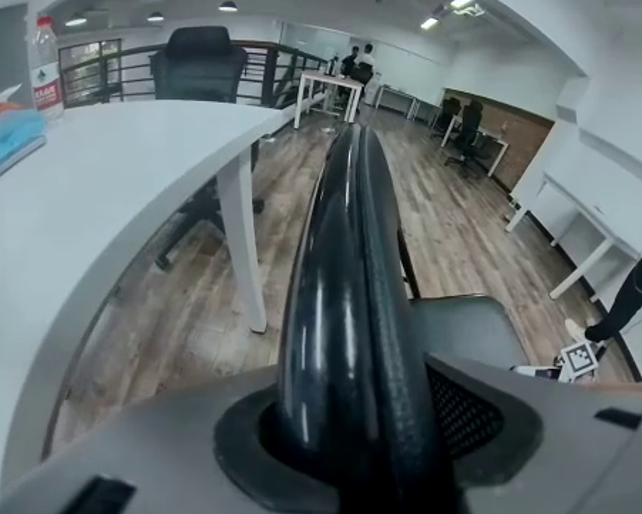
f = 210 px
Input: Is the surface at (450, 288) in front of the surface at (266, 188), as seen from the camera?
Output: Yes
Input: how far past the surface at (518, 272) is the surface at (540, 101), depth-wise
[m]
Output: Approx. 0.5 m
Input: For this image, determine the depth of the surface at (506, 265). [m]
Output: Approx. 1.3 m
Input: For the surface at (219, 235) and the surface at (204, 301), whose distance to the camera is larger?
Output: The surface at (219, 235)
